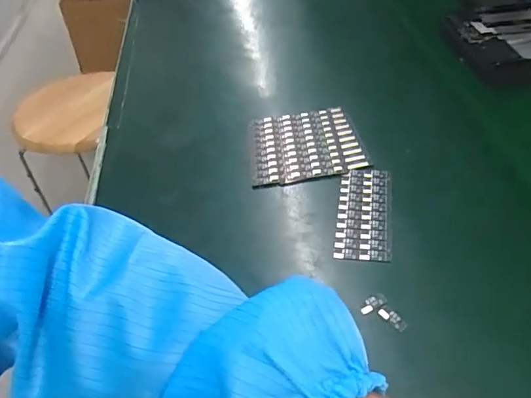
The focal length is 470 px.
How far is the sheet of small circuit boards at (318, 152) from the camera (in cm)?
46.4
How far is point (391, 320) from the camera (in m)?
0.32
